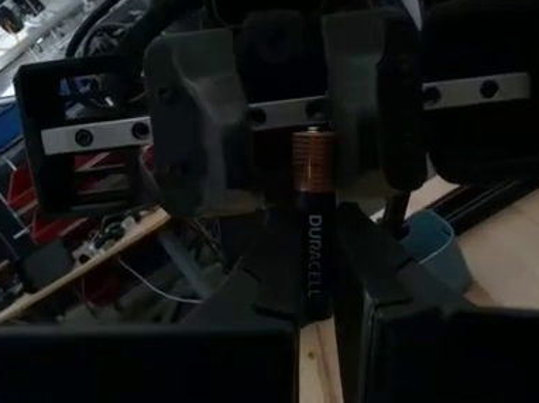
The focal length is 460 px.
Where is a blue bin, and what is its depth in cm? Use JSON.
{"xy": [445, 262], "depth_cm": 45.0}
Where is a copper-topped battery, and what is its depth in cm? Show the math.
Location: (313, 143)
Opposite edges: (313, 128), (313, 192)
Span in the image = 192 − 128 = 64 px
Real span ≈ 1.4 cm
Depth = focal length × real span / span in the image = 460 × 1.4 / 64 = 10.1 cm
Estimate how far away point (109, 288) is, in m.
3.48
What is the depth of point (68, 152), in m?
0.17
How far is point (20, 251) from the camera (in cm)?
368.4
